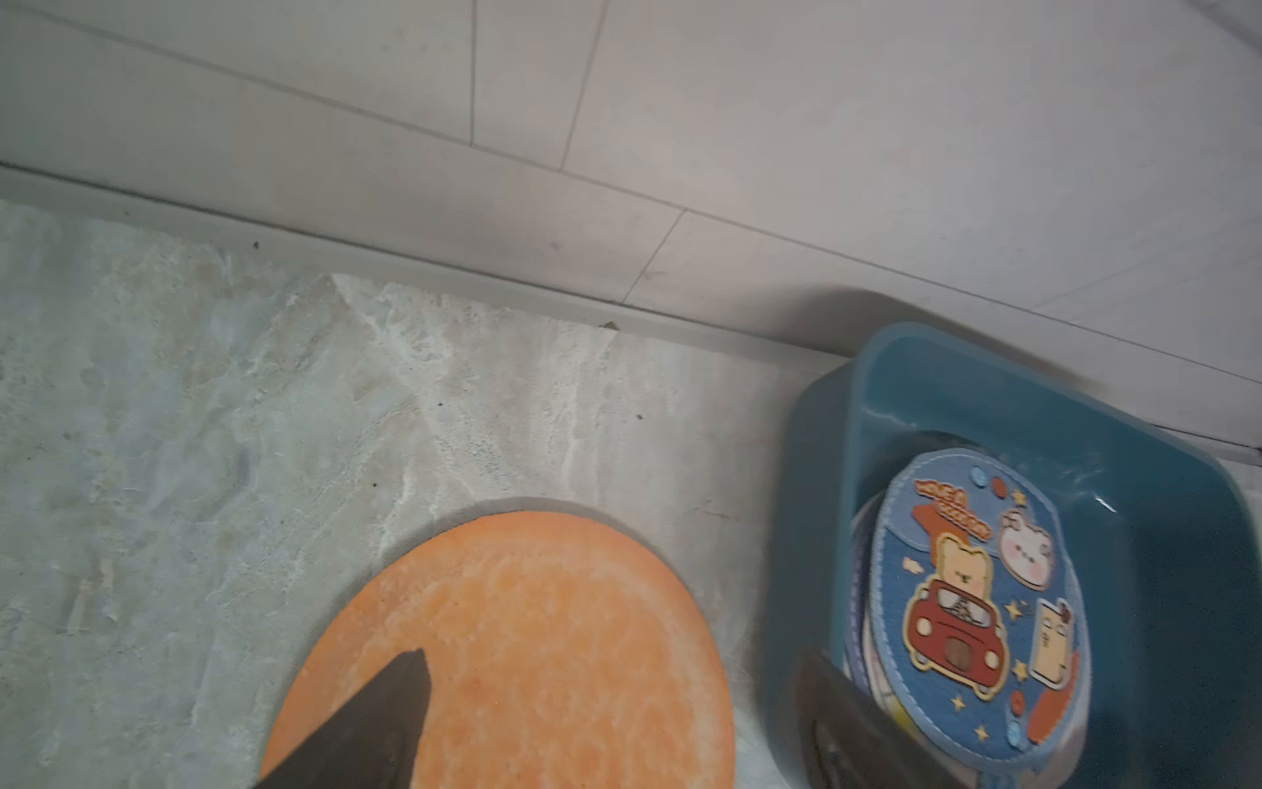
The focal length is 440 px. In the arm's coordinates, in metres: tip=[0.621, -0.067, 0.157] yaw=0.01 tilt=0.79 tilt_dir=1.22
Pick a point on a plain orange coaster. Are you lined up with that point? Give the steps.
Plain orange coaster: at (534, 614)
Going straight down, the gripper lands at: (532, 586)
Gap right in the picture ≈ 0.002 m
Gap up in the picture ≈ -0.012 m
Picture right, in the arm's axes = (cos(yaw), sin(yaw)) = (cos(0.01), sin(0.01)) = (1.000, 0.010)
Picture up, in the arm's axes = (-sin(yaw), cos(yaw)) = (-0.010, 1.000)
Move = gap right × picture right + gap up × picture up = 0.002 × (1.000, 0.010) + (-0.012) × (-0.010, 1.000) = (0.002, -0.012) m
New position = tip + move = (0.621, -0.067) + (0.002, -0.012) = (0.623, -0.079) m
Distance to move = √(0.002² + (-0.012)²) = 0.012 m
Lined up (within 0.02 m)? 0.012 < 0.02, so yes
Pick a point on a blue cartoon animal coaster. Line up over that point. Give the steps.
Blue cartoon animal coaster: at (971, 602)
Going straight down, the gripper lands at: (532, 586)
Gap right in the picture ≈ 0.263 m
Gap up in the picture ≈ -0.018 m
Picture right, in the arm's axes = (cos(yaw), sin(yaw)) = (cos(0.01), sin(0.01)) = (1.000, 0.010)
Picture up, in the arm's axes = (-sin(yaw), cos(yaw)) = (-0.010, 1.000)
Move = gap right × picture right + gap up × picture up = 0.263 × (1.000, 0.010) + (-0.018) × (-0.010, 1.000) = (0.263, -0.015) m
New position = tip + move = (0.621, -0.067) + (0.263, -0.015) = (0.884, -0.082) m
Distance to move = √(0.263² + (-0.015)²) = 0.263 m
Lined up already (within 0.02 m)? 0.263 ≥ 0.02, so no
